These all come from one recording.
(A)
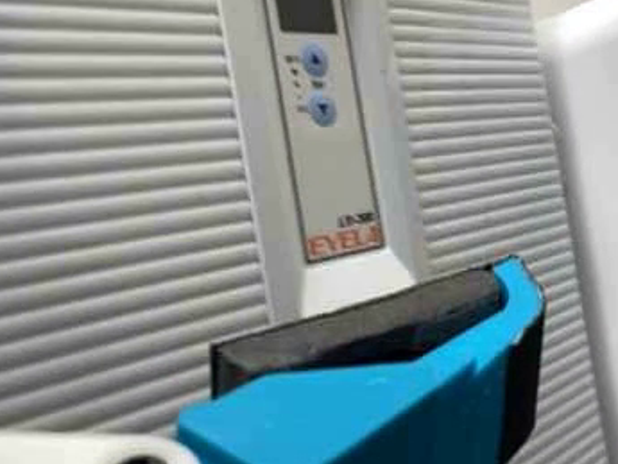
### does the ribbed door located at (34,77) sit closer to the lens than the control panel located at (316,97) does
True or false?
True

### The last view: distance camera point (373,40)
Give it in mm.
299

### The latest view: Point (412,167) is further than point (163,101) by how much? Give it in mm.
58

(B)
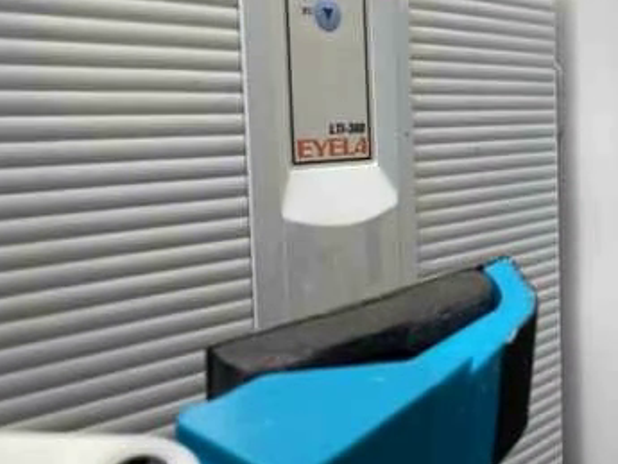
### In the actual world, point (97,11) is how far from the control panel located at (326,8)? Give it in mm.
83

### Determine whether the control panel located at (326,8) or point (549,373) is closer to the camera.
control panel located at (326,8)

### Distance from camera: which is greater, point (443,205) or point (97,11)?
point (443,205)

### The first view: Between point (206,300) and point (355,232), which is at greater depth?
point (355,232)

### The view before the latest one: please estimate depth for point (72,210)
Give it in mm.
234

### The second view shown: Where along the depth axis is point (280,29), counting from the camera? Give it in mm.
270

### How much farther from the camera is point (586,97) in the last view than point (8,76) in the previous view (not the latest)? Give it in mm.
148

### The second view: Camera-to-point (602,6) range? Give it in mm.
357

